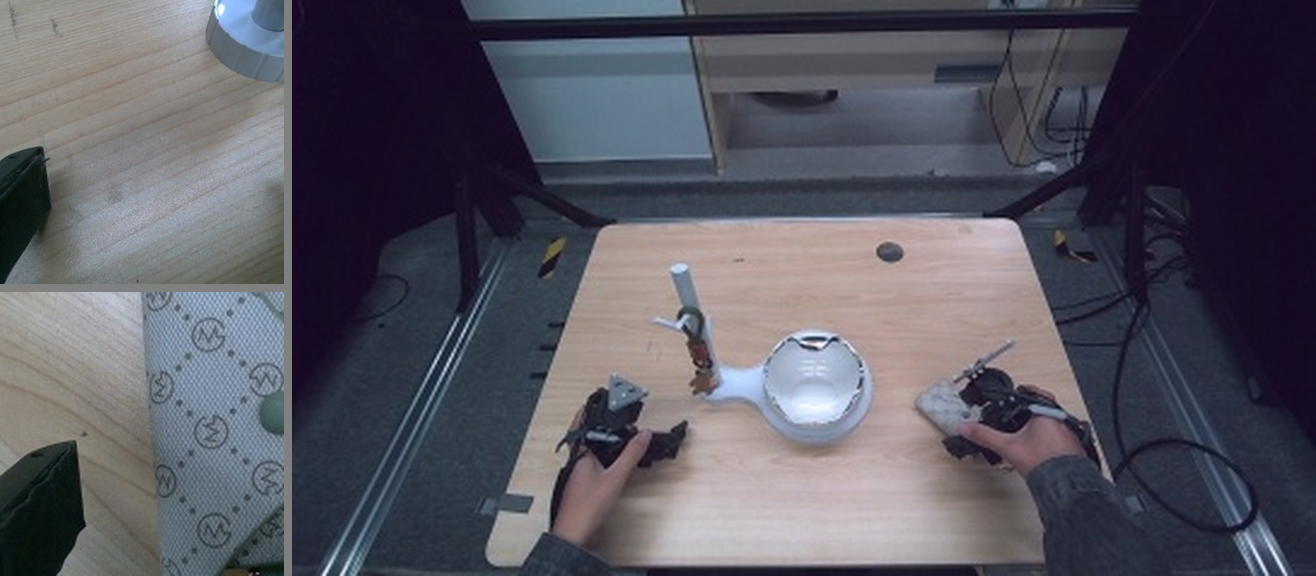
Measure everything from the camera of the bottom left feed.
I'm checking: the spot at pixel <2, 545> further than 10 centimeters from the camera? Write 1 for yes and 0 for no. 0
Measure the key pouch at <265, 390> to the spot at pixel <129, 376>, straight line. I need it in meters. 0.047 meters.
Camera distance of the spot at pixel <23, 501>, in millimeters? 72 millimeters.
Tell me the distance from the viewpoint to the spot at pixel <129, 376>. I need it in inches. 4.8 inches.
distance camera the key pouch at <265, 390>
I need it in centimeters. 9.1 centimeters.
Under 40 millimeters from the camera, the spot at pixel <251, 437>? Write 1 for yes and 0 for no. 0
